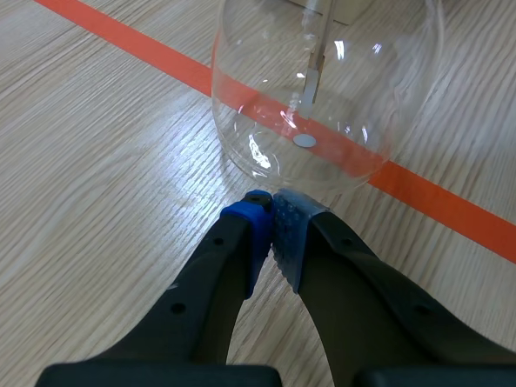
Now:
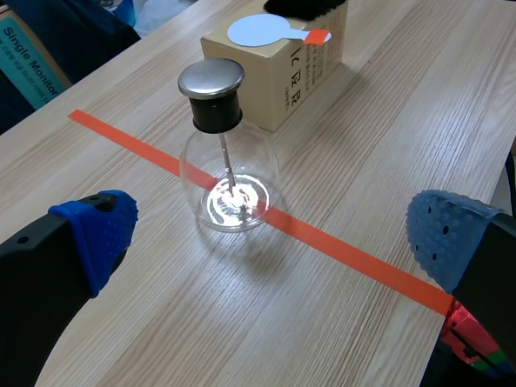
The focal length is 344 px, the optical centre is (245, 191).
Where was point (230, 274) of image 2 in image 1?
hidden
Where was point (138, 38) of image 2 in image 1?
out of view
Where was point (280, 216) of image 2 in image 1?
[387, 169]
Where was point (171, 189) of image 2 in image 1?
[170, 103]
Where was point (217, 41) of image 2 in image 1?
out of view
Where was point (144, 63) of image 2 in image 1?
out of view
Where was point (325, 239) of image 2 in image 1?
[482, 221]
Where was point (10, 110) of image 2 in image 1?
out of view
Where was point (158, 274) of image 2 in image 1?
[148, 274]
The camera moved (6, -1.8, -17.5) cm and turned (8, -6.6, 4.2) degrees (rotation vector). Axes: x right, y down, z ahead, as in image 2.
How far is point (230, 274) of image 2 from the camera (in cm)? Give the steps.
Same point in image 1: hidden, so can't triangulate
Depth by eye ~ 31.5 cm
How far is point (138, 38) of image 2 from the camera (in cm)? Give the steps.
Same point in image 1: out of view, so can't triangulate
Depth by eye ~ 75.1 cm
